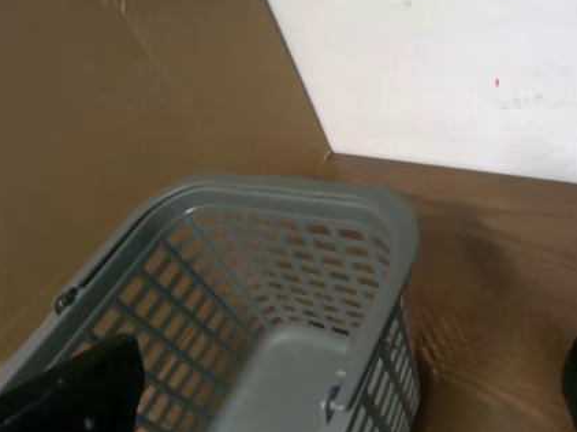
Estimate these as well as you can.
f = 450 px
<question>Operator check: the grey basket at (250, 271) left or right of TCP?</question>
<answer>left</answer>
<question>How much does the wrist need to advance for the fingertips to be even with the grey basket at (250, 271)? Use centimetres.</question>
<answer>36 centimetres</answer>
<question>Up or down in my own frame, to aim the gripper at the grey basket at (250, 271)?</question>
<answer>down</answer>
